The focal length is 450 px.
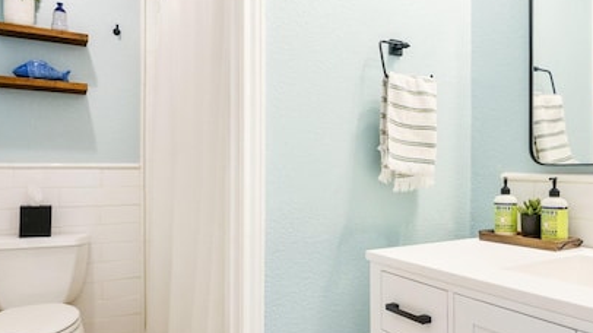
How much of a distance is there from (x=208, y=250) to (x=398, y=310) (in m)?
0.82

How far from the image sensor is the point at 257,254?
1338 millimetres

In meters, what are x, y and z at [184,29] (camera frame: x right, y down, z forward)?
(-0.49, -0.61, 2.04)

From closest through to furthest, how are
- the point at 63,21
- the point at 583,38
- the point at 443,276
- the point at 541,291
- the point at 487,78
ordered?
the point at 541,291
the point at 443,276
the point at 583,38
the point at 487,78
the point at 63,21

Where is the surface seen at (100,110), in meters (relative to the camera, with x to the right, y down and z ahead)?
(-1.07, -0.31, 2.56)

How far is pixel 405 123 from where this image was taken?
4.78ft

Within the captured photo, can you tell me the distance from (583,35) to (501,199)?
0.56 metres

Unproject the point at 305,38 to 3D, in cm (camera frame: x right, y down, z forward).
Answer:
(3, -40, 142)

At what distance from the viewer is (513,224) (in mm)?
1395

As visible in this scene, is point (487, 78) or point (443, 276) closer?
point (443, 276)

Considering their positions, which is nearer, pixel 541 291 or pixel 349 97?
pixel 541 291

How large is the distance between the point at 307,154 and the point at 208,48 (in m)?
0.64

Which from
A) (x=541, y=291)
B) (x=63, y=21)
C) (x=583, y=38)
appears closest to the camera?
(x=541, y=291)

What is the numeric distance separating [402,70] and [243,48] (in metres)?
0.59

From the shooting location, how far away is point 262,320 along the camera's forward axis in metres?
1.35

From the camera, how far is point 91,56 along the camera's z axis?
2.53m

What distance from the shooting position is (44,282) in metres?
2.21

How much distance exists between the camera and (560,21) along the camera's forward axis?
1380mm

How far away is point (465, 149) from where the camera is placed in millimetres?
1684

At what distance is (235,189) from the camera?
1360 millimetres

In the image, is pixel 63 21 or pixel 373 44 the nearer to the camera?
pixel 373 44

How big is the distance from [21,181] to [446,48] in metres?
2.15

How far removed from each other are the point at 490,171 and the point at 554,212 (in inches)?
15.4
